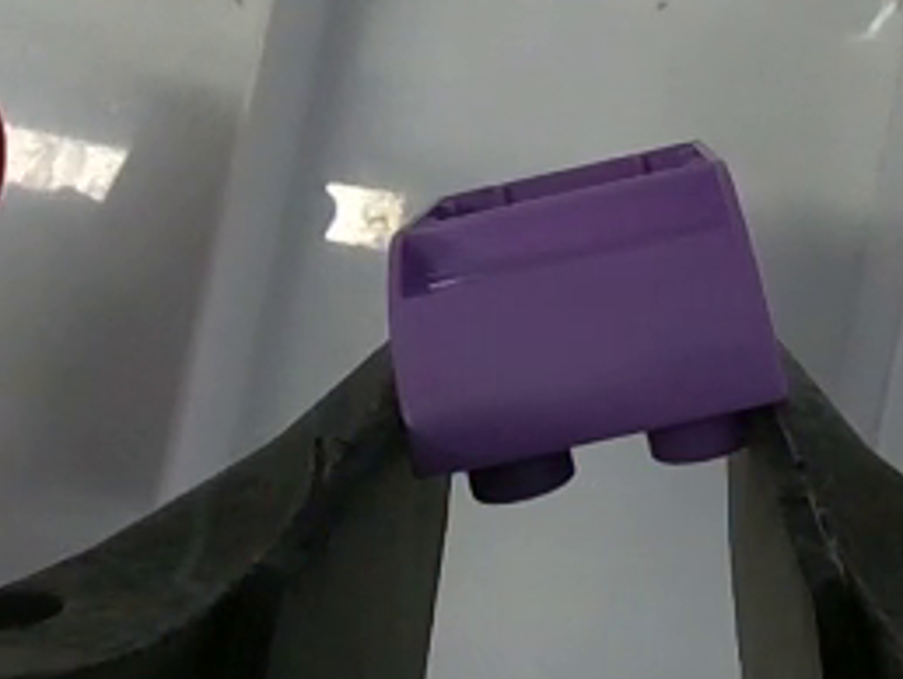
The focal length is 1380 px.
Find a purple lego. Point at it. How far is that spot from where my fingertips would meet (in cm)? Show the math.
Where the fingertips would meet: at (586, 363), depth ≈ 14.9 cm
Purple lego: at (575, 306), depth ≈ 11.8 cm
Ahead = object depth - fingertip depth = 11.8 - 14.9 = -3.1 cm
Right of the fingertips ≈ 0.0 cm
Down from the fingertips ≈ -0.9 cm
Distance = sqrt(ahead^2 + right^2 + down^2) = sqrt((-3.1)^2 + 0.0^2 + (-0.9)^2) = 3.2 cm
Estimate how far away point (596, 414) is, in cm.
11.6
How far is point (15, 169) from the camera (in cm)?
23.7
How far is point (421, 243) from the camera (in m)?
0.125
